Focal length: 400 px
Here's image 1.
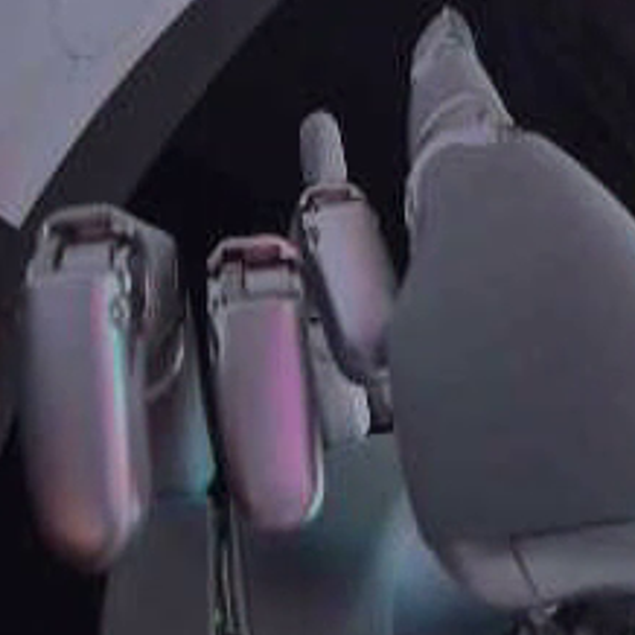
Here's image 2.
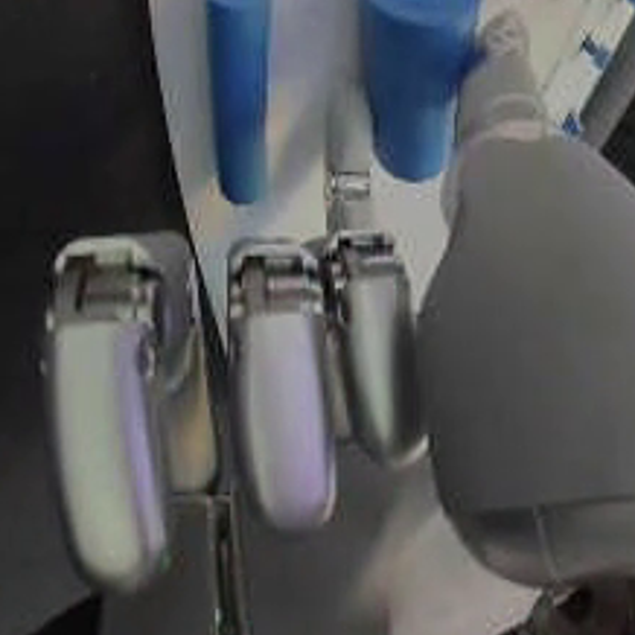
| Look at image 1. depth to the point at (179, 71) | 21.9cm |
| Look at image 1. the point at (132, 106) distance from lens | 20.1cm |
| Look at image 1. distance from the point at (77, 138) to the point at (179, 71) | 7.6cm |
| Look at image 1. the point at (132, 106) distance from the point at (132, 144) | 2.3cm |
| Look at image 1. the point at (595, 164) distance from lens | 62.7cm |
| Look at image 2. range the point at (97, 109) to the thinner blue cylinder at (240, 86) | 4.0cm |
